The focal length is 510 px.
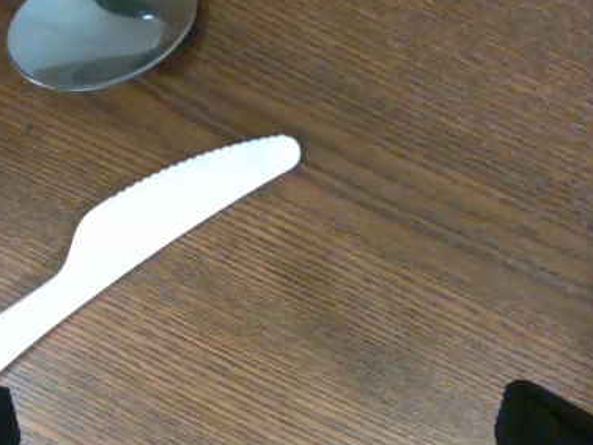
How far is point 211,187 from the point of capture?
0.159 metres

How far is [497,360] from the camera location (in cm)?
16.3

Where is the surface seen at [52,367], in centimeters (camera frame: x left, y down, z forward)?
(7.7, 4.5, 15.4)

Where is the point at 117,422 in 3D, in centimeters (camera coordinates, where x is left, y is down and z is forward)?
(5.6, 6.2, 15.4)

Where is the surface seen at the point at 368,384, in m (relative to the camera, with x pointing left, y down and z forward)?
(-0.022, 0.050, 0.160)

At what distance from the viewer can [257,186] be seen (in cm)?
16.1

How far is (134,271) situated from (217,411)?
51 millimetres

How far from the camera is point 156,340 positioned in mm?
157

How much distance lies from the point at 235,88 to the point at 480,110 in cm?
7.9

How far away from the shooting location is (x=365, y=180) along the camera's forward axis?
0.165 meters

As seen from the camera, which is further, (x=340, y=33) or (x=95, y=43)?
(x=340, y=33)

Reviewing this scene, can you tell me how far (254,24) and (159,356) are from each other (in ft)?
0.364

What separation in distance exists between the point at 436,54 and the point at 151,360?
13.4cm

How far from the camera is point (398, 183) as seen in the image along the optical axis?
6.51 inches

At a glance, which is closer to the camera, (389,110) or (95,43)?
(95,43)

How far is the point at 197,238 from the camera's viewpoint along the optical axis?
0.160 metres

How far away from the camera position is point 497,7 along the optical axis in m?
0.172

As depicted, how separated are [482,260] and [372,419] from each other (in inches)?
2.39

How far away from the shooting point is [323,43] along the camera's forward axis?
16.8 centimetres

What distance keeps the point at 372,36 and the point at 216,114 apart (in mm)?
57
